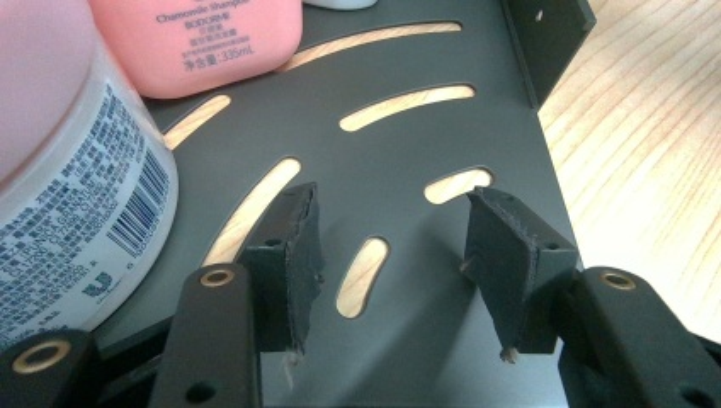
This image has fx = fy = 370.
Is the point at column 448, row 179 more in the foreground than the point at column 550, row 335?
no
Is the point at column 412, row 296 more in the foreground than the point at column 208, row 84?
yes
Is the point at column 517, row 138 more in the foreground than the point at column 442, row 233?
no
